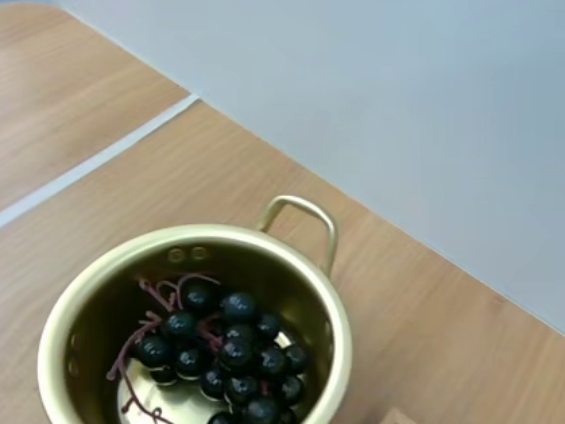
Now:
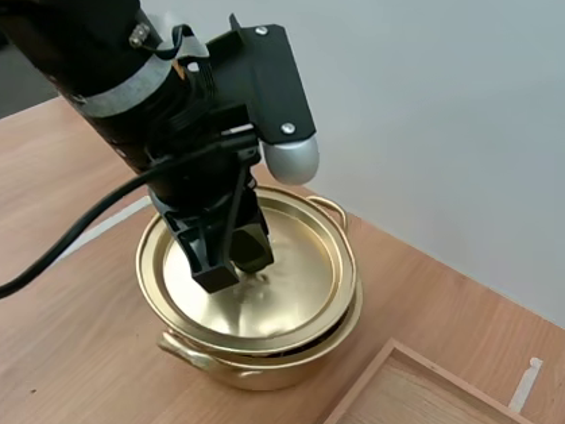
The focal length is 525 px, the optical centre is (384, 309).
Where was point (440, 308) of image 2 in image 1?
[465, 348]
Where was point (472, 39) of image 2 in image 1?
out of view
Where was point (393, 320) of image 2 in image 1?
[398, 367]
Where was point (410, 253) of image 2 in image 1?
[430, 261]
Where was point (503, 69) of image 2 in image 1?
out of view
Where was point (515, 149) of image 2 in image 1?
out of view
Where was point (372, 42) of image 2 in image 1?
out of view
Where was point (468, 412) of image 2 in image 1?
out of view
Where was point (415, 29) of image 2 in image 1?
out of view
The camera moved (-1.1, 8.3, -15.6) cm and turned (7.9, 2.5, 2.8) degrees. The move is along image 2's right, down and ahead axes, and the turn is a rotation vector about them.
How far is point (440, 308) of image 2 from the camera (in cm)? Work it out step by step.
In image 1: (465, 348)
Lens distortion: small
Corrected for the turn = (465, 348) rotated by (-7.9, -2.5, -2.8) degrees = (447, 418)
Shift in y = 418 − 308 = 110 px
Pixels from centre = 418 − 309 = 109 px
Depth = (focal length × move down − pixels from centre × move ahead) ÷ shift = (525 × 8.3 − 109 × (-15.6)) ÷ 110 = (4357.5 − (-1700.4)) ÷ 110 = 6057.9 ÷ 110 = 55.1 cm
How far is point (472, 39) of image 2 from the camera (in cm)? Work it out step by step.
In image 1: out of view, so can't triangulate
Depth by eye ≈ 42.5 cm
